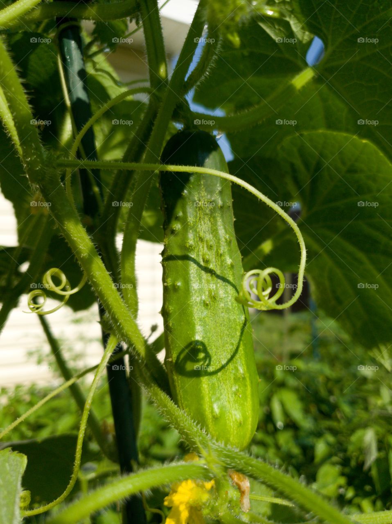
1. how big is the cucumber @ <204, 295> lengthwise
From one end to the other, the cucumber @ <204, 295> is roughly 128 mm.
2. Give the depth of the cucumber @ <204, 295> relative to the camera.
The camera sees the cucumber @ <204, 295> at a depth of 294 mm.
